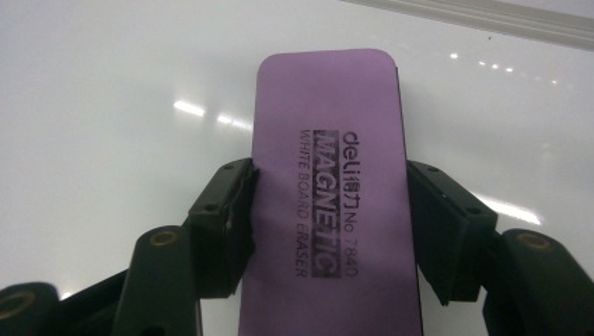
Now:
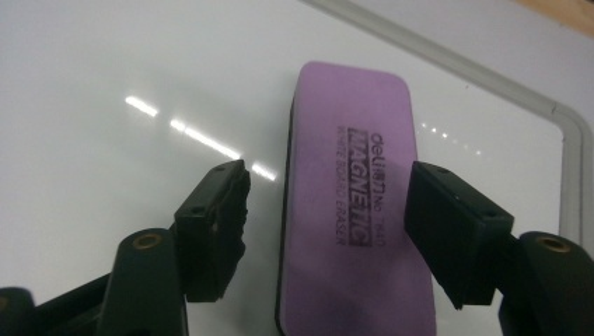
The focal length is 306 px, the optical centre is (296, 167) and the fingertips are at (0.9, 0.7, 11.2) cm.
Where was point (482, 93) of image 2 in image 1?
[509, 41]
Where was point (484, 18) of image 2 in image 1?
out of view
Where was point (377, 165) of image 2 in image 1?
[350, 173]
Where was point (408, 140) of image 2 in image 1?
[393, 134]
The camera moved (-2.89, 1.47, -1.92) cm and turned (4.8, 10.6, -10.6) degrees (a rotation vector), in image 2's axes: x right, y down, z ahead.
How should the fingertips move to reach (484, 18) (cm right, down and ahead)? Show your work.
Match in image 1: out of view, so can't triangulate
Depth by eye: about 22.7 cm
Right of the camera: about 14.1 cm
Down from the camera: about -11.2 cm
Offset = (right, down, depth) - fingertips = (14.1, -11.2, 22.7) - (0.9, 0.7, 11.2) = (13.2, -11.9, 11.5) cm
Is that point where the fingertips would close? no
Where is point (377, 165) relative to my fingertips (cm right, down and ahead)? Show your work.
Match in image 1: (350, 173)
Lens distortion: small
With the camera's turn undone = (350, 173) rotated by (-4.8, -10.6, 10.6) degrees = (289, 203)
Shift in x = 289 - 377 = -88 px
Pixels from centre = 289 - 296 = -7 px
Depth = (focal length * move right - pixels from centre * move ahead) / shift = (306 * (-2.89) - (-7) * (-1.92)) / (-88) = (-884.34 - 13.44) / (-88) = -897.78 / (-88) = 10.2 cm
Right of the camera = (x - centre x) * depth / focal length = (377 - 296) * 10.2 / 306 = 2.7 cm
Down from the camera = (y - centre y) * depth / focal length = (165 - 167) * 10.2 / 306 = -0.1 cm
Offset = (right, down, depth) - fingertips = (2.7, -0.1, 10.2) - (0.9, 0.7, 11.2) = (1.8, -0.8, -1.0) cm
Is that point where the fingertips would close? maybe
